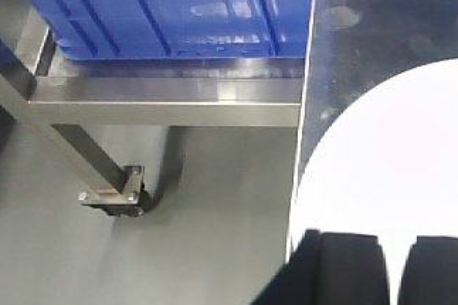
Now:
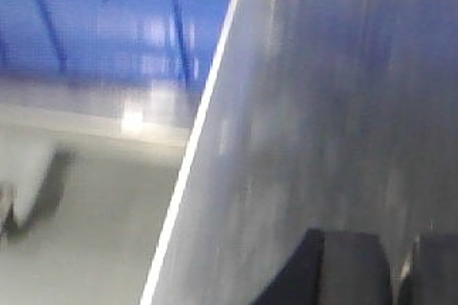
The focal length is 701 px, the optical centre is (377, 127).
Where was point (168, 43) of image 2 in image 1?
[254, 14]
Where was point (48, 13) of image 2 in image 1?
[148, 7]
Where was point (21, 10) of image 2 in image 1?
[125, 8]
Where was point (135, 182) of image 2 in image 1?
[244, 146]
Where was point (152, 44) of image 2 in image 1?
[241, 17]
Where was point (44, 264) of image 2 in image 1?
[178, 229]
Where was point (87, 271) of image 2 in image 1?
[216, 231]
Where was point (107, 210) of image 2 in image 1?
[223, 175]
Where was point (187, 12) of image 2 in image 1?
out of view
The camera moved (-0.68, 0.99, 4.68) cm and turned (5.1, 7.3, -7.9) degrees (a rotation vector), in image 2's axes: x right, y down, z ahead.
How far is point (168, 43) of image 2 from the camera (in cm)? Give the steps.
In image 1: (254, 14)
Lens distortion: small
Without the rotation = (254, 14) rotated by (-5.1, -7.3, 7.9) degrees = (174, 52)
Disparity in y = 52 - 43 = 9 px, too small to triangulate
Estimated depth: about 78.0 cm
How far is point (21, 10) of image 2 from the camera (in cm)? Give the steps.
In image 1: (125, 8)
Lens distortion: too large to triangulate
Estimated depth: about 74.6 cm
